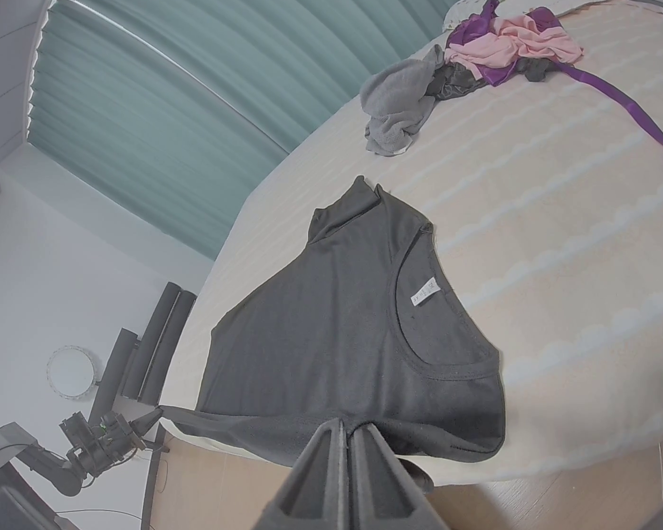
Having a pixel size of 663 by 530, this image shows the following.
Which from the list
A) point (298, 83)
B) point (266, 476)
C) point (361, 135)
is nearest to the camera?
point (361, 135)

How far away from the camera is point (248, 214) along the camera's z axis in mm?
1251

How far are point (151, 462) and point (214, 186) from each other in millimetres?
2678

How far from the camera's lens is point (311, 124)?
5.209ft

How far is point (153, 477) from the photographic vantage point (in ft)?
5.000

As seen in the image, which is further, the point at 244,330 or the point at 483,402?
the point at 244,330

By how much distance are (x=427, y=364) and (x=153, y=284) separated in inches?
108.82

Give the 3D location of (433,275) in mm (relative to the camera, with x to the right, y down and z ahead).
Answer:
(106, 9, 243)

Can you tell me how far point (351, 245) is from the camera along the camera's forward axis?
1.254 ft

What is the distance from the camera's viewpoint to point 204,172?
1.903 metres

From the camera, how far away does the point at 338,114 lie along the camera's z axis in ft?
3.712

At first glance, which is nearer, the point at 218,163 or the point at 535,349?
the point at 535,349

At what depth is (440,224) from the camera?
28.0 centimetres

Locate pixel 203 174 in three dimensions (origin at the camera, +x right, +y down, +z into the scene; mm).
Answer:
(-1071, -782, 1921)

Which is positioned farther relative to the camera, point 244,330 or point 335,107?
point 335,107

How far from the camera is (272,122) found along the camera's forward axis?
62.69 inches

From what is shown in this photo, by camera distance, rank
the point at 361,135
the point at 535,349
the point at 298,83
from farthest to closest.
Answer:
the point at 298,83 → the point at 361,135 → the point at 535,349

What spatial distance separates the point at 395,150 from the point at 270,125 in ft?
4.918

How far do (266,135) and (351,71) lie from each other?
0.719 m

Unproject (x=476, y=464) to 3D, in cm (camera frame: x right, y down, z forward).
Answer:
(10.7, 14.4, 12.7)

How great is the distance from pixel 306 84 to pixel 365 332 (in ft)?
5.497

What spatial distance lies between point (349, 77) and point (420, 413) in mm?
1737

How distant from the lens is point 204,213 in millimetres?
2236
